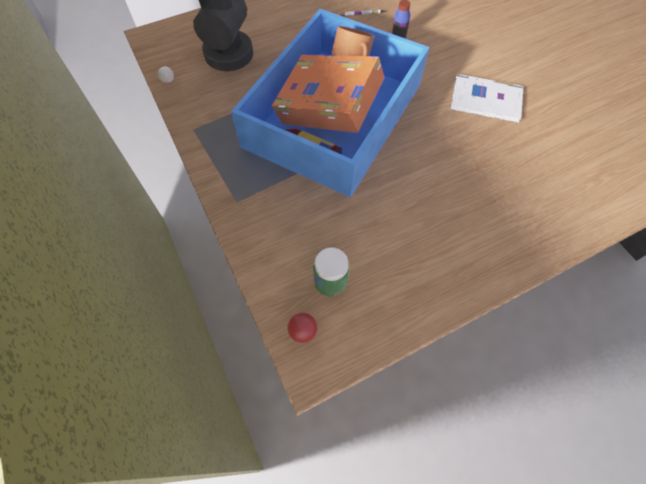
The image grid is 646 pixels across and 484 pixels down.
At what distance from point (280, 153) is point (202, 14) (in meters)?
0.399

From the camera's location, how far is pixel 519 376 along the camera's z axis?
5.660 ft

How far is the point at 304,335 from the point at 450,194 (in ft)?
1.554

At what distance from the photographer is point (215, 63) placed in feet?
3.761

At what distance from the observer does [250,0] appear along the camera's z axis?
1.308m

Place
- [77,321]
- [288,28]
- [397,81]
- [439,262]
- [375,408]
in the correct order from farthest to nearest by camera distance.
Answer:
[375,408] > [288,28] > [397,81] > [439,262] > [77,321]

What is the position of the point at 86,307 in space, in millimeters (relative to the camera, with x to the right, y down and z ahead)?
(-312, 87, 571)

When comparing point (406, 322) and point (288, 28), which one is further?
point (288, 28)

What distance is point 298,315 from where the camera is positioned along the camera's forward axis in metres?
0.803

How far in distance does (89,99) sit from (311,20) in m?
1.849

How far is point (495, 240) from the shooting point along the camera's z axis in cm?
93.3

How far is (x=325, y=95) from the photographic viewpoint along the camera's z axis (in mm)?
928

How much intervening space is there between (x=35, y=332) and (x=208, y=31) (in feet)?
2.954

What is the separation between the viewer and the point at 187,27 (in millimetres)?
1249

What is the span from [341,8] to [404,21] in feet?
0.760

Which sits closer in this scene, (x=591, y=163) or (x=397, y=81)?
(x=591, y=163)

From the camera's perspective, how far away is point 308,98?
37.07 inches

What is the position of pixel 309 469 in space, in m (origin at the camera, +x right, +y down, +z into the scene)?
(-0.048, 0.826, 1.572)

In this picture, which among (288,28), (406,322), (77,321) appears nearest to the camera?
(77,321)

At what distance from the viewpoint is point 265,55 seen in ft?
3.930

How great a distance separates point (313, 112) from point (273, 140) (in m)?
0.108

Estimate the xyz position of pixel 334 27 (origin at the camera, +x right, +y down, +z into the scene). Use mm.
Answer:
(30, -553, 1115)

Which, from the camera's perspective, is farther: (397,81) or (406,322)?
(397,81)
